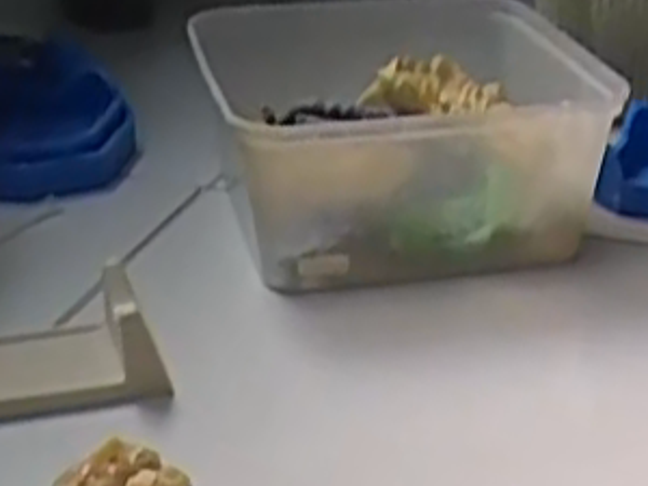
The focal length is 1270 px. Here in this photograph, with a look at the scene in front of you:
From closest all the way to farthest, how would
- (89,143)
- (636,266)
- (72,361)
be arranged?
1. (72,361)
2. (636,266)
3. (89,143)

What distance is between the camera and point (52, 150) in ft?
1.907

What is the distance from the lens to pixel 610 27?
0.654 m

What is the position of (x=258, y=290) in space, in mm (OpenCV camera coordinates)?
(-26, 19, 505)

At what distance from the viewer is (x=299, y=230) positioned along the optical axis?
1.599ft

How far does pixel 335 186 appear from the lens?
18.71 inches

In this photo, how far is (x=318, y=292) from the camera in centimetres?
50.3

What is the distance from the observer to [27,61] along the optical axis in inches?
23.50

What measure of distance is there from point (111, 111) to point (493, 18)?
0.186 meters

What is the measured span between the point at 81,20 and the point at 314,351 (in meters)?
0.410

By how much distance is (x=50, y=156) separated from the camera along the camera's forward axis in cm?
58.0

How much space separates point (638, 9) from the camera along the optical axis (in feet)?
2.049

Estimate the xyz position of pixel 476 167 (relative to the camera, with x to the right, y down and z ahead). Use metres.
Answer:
(0.058, -0.029, 0.485)

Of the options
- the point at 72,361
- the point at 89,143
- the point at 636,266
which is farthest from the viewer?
the point at 89,143

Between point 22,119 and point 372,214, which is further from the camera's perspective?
point 22,119

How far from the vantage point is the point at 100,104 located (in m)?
0.610

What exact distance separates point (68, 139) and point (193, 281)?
105 millimetres

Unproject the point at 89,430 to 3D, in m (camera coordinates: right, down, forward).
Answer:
(-0.078, 0.063, 0.423)

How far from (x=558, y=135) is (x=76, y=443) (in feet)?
0.728

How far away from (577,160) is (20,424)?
24.5 cm

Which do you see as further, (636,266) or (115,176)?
(115,176)

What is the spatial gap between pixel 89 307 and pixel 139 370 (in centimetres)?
5.4
